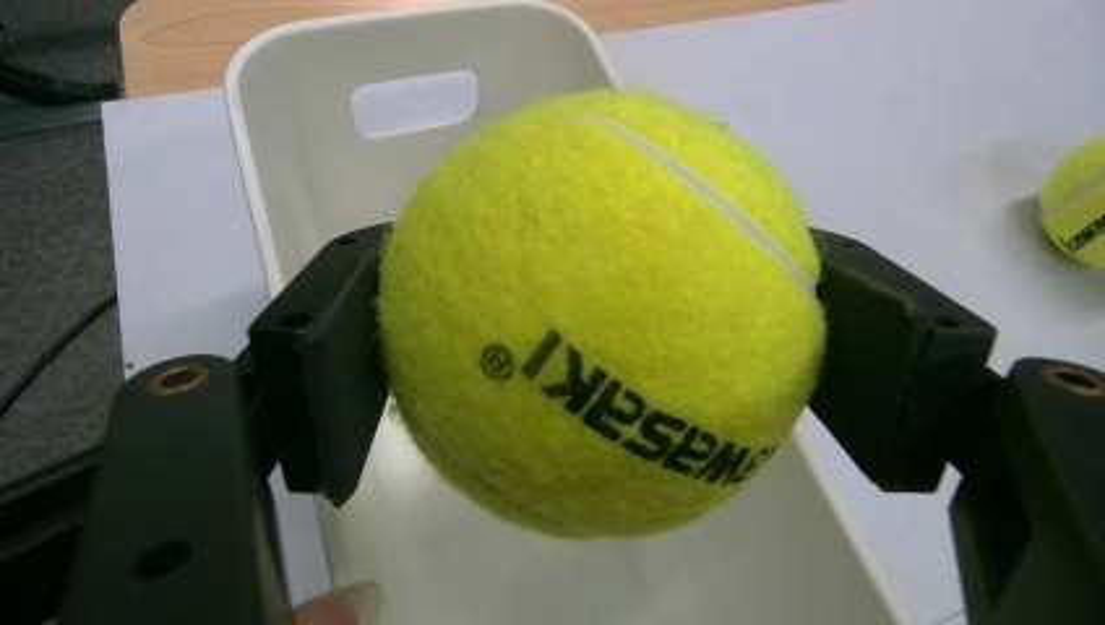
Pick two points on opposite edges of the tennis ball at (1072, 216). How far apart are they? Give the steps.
True span: about 4.8 cm
Edge pixels: (1072, 152), (1072, 256)
Apparent span = 256 - 152 = 104 px
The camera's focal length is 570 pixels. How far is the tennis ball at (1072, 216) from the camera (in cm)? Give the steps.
Distance from the camera = focal length * true span / apparent span = 570 * 4.8 / 104 = 26.3 cm
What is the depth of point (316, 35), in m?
0.156
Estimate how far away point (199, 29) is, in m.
0.293
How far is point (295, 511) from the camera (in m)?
0.192
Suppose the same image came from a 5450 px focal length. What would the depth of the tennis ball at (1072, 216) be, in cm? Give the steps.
Distance from the camera = focal length * true span / apparent span = 5450 * 4.8 / 104 = 251.5 cm
